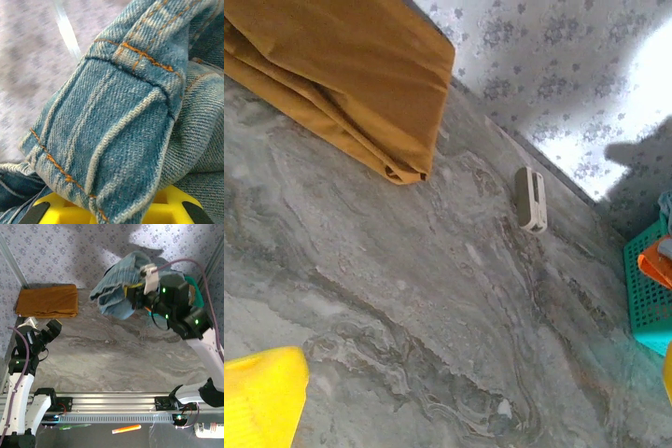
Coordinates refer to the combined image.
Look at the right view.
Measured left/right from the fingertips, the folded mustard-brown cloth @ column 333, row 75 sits 15.0 cm left.
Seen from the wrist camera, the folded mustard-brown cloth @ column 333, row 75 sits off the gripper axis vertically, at 5.0 cm up.
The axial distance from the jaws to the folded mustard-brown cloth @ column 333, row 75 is 32.6 cm.
